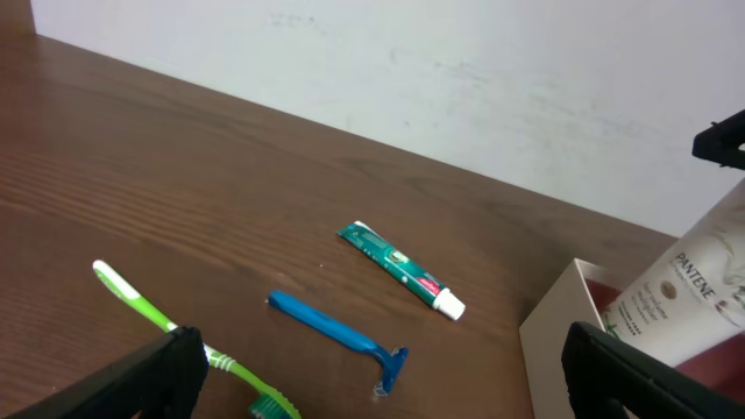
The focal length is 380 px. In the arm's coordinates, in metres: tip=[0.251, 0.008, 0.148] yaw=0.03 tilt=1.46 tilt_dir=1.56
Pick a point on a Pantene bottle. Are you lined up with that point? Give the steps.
Pantene bottle: pixel (682, 296)
Where the gripper would land, going straight down: below the image
Error right in the image ≈ 0.209 m
Error up in the image ≈ 0.104 m
Image right, in the arm's axes = (cos(yaw), sin(yaw)) = (cos(0.03), sin(0.03)) = (1.000, 0.030)
Image up, in the arm's axes = (-sin(yaw), cos(yaw)) = (-0.030, 1.000)
Move = error right × image right + error up × image up = 0.209 × (1.000, 0.030) + 0.104 × (-0.030, 1.000) = (0.206, 0.110) m
Target = tip + move = (0.251, 0.008) + (0.206, 0.110) = (0.457, 0.118) m
Distance to move = √(0.206² + 0.110²) = 0.234 m
Lined up (within 0.02 m)? 0.234 ≥ 0.02, so no
